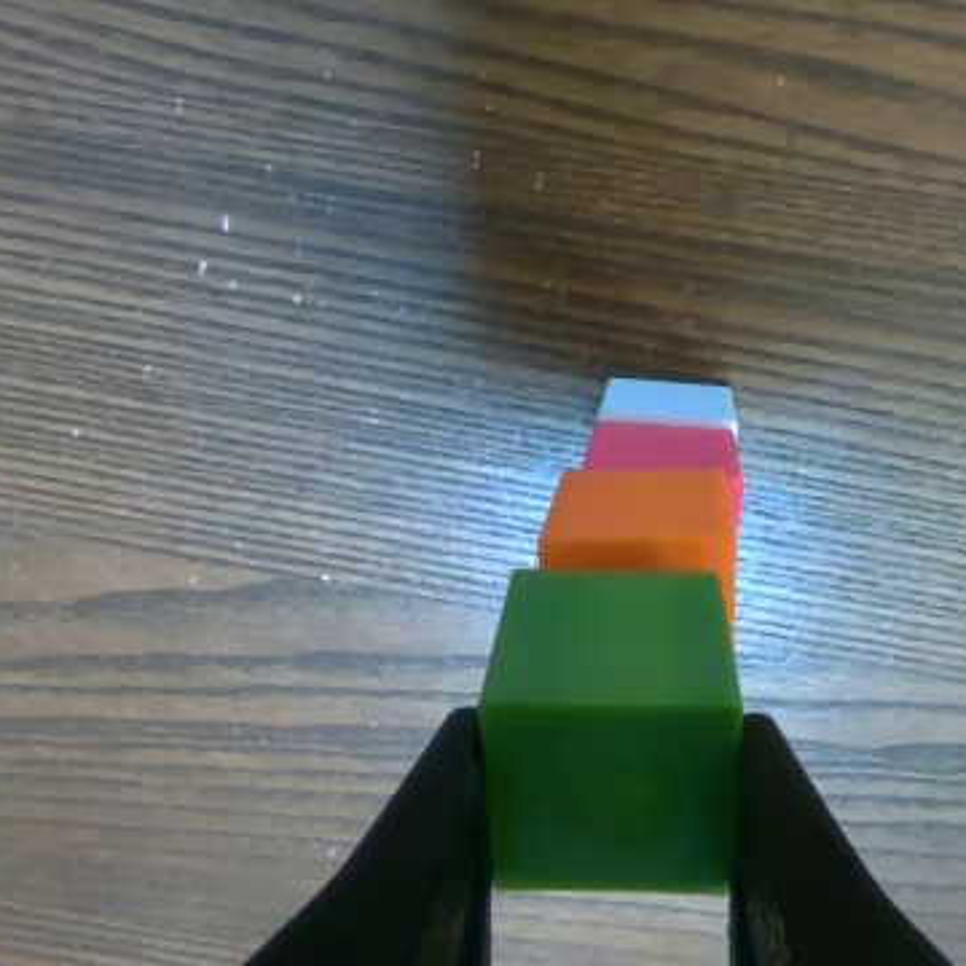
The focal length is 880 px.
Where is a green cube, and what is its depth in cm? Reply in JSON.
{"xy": [610, 712], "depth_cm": 8.5}
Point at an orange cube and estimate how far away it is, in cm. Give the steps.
Pixel: (634, 519)
Edges: (557, 491), (735, 557)
Span in pixels = sqrt((735 - 557)**2 + (557 - 491)**2) = 190 px
Real span ~ 2.8 cm
Depth = focal length * real span / span in pixels = 880 * 2.8 / 190 = 13.0 cm
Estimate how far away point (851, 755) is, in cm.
21.4
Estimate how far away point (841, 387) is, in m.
0.182
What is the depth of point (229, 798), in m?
0.231
